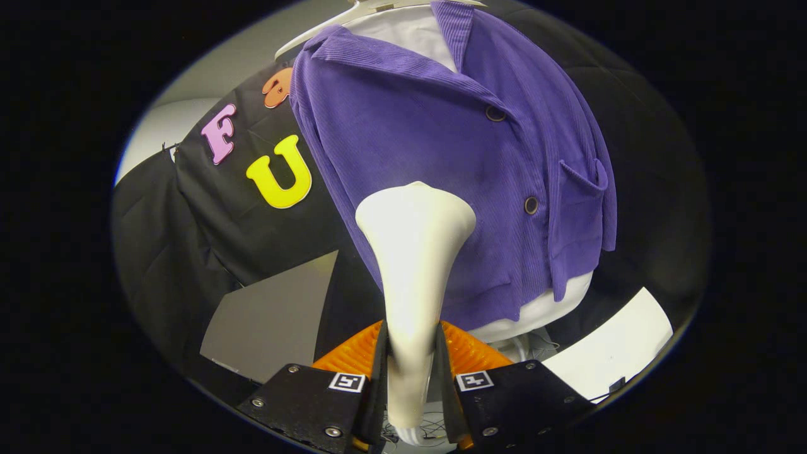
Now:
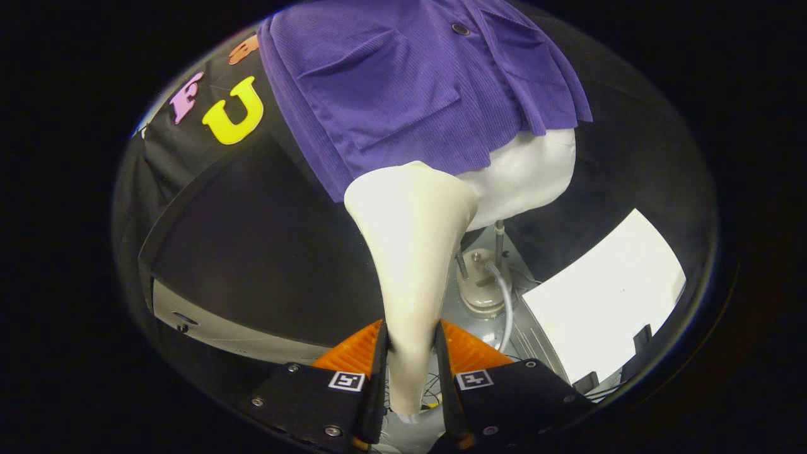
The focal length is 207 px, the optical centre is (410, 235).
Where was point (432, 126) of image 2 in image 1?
[486, 295]
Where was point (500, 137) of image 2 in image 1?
[533, 296]
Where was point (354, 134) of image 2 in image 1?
hidden
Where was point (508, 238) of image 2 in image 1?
hidden
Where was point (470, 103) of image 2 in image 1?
[517, 283]
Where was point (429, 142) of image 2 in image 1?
[482, 304]
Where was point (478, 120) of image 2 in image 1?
[520, 292]
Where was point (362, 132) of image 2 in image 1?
hidden
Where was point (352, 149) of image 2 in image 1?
hidden
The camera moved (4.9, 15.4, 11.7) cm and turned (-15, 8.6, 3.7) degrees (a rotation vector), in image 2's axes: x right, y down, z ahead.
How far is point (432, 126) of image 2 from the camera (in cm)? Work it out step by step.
In image 1: (486, 295)
Lens distortion: too large to triangulate
Depth ≈ 19.5 cm
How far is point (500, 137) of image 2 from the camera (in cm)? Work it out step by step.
In image 1: (533, 296)
Lens distortion: too large to triangulate
Depth ≈ 20.3 cm
